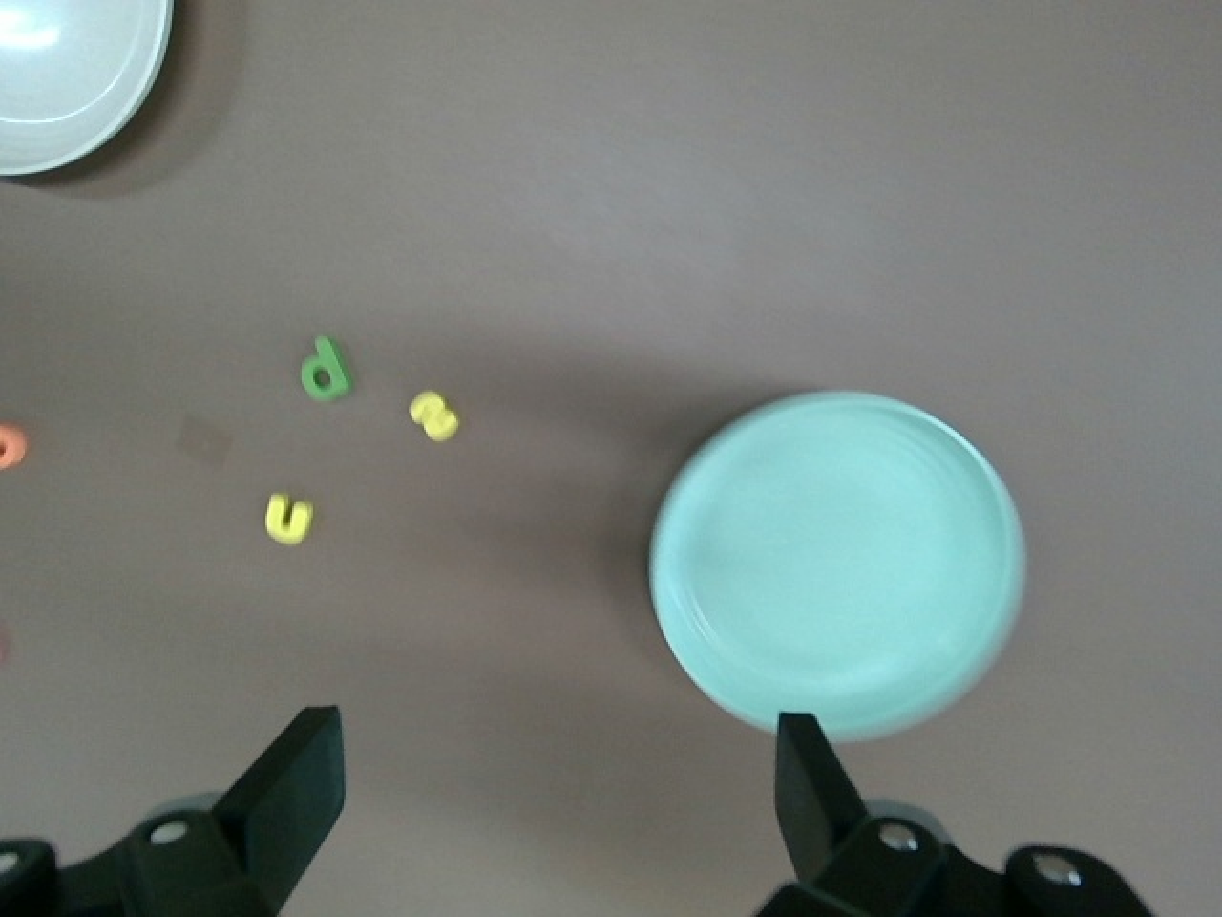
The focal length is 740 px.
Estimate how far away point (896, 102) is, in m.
0.368
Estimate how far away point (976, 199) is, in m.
0.377
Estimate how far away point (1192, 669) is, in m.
0.428
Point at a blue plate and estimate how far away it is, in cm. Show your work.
Location: (837, 564)
Endpoints: (653, 537), (1019, 590)
Apparent span = √((1019 − 653)² + (590 − 537)²) = 370 px
Physical span ≈ 20.1 cm
Distance = focal length × physical span ÷ apparent span = 740 × 20.1 ÷ 370 = 40.2 cm
